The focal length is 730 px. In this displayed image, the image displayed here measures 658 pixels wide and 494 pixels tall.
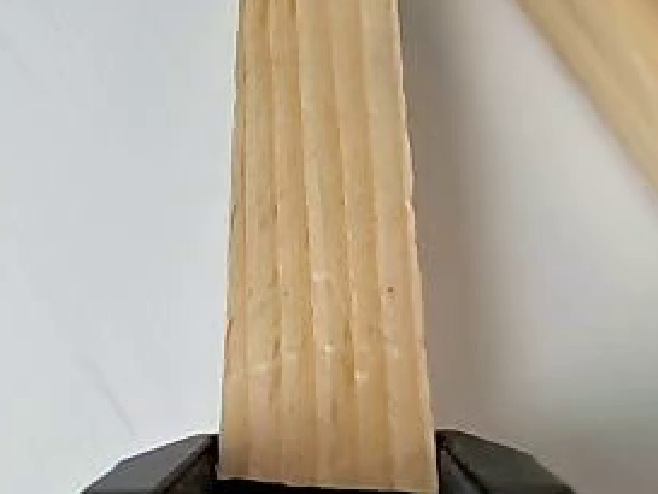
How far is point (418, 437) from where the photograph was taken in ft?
0.290

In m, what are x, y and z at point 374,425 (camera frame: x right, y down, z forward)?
(0.006, 0.022, 0.089)

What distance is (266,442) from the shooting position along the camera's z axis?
8.8cm

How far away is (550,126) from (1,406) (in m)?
0.108

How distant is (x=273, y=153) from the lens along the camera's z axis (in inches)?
4.64

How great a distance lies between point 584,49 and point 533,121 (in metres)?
0.016

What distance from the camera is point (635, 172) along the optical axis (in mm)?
138

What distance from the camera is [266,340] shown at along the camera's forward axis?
0.098 meters

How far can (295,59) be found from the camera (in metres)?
0.128

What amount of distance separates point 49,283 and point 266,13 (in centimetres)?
5.7

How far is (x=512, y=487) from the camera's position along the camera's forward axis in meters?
0.070

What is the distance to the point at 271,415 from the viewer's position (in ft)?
0.297

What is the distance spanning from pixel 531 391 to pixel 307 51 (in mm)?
66

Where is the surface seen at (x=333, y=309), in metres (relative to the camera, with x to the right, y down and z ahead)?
(0.001, 0.009, 0.100)

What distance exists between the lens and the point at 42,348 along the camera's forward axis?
0.108 m

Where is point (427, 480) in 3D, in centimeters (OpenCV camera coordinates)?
(1.2, 2.8, 8.4)

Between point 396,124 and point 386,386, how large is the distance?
0.046 m
